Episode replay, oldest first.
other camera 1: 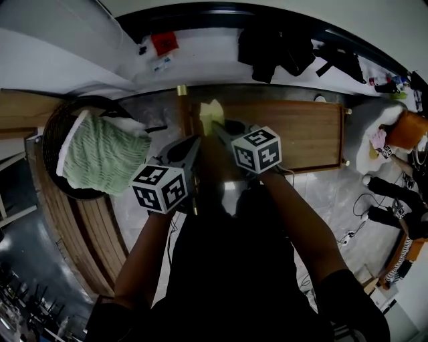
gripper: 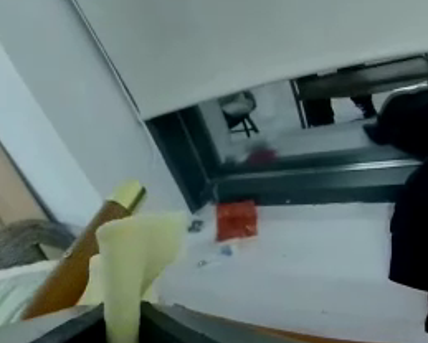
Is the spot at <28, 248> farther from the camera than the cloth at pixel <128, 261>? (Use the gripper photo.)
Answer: Yes
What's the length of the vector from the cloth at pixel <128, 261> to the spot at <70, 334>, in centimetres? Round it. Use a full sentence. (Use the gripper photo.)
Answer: The segment joining the cloth at pixel <128, 261> and the spot at <70, 334> has a length of 4 cm.
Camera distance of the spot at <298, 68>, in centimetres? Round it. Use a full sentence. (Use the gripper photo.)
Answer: The camera sees the spot at <298, 68> at a depth of 42 cm.
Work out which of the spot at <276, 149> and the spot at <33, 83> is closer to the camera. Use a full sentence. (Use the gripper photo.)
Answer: Measured from the camera, the closer of the spot at <276, 149> and the spot at <33, 83> is the spot at <33, 83>.
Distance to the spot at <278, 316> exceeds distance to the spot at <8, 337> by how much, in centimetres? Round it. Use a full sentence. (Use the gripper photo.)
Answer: Measured from the camera, the spot at <278, 316> sits behind the spot at <8, 337> by 42 cm.
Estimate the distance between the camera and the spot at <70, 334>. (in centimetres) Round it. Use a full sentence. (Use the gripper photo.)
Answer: Looking through the camera, the spot at <70, 334> is about 6 cm away.
